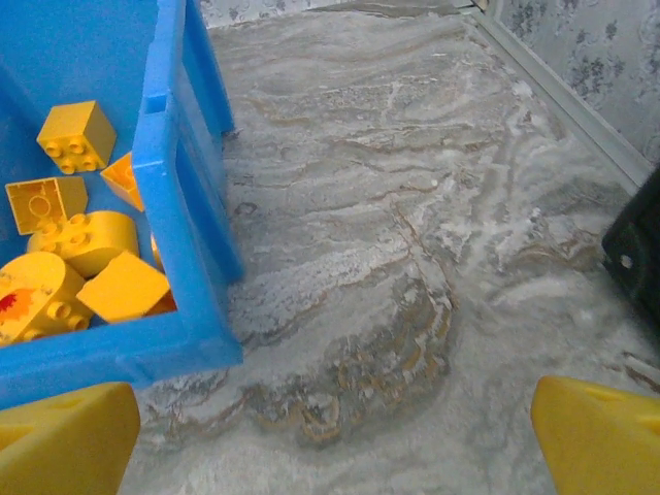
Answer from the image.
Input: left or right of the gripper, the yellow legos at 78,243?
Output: Left
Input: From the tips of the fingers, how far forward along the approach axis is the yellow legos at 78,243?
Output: About 13 centimeters
